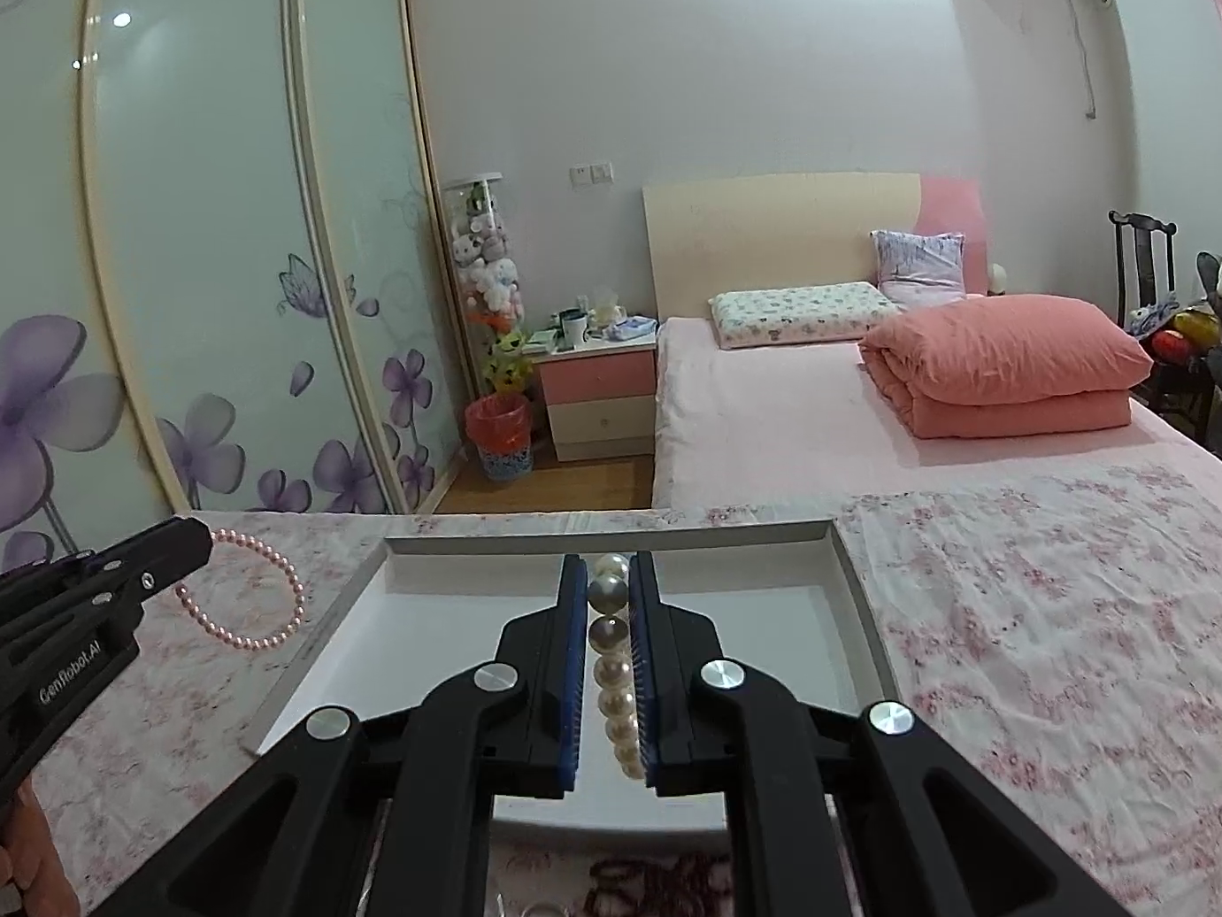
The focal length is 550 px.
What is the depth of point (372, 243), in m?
1.664
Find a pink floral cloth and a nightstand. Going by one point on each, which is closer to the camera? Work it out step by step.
Pink floral cloth: at (1018, 599), depth ≈ 26.2 cm
Nightstand: at (601, 388), depth ≈ 202.7 cm
Comparison: 26.2 < 202.7
Closer: pink floral cloth
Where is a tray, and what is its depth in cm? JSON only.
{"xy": [419, 615], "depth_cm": 34.6}
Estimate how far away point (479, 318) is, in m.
2.152
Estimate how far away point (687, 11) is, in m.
1.711
